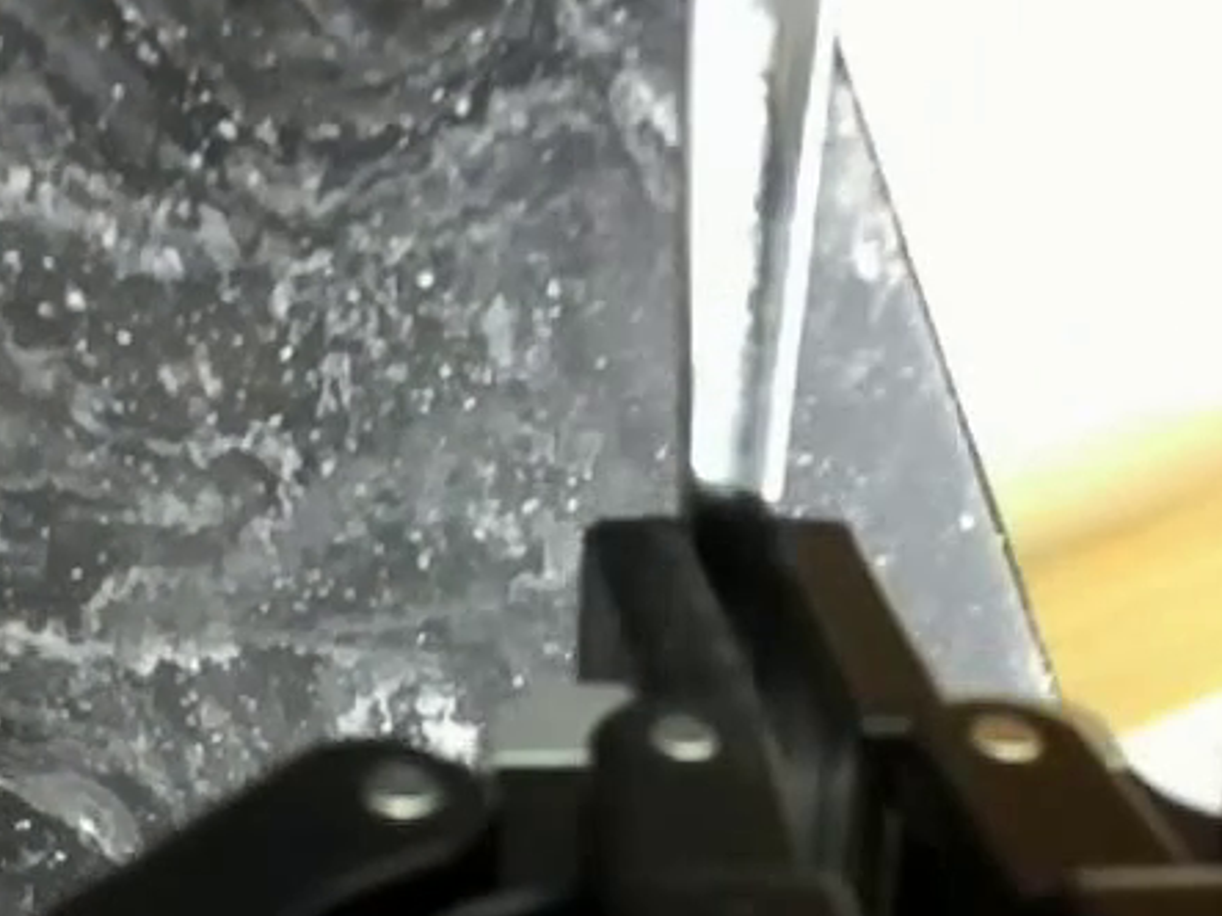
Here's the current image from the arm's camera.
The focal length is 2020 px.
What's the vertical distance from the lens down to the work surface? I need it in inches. 11.8 inches
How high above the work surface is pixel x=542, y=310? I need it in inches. 0.0 inches
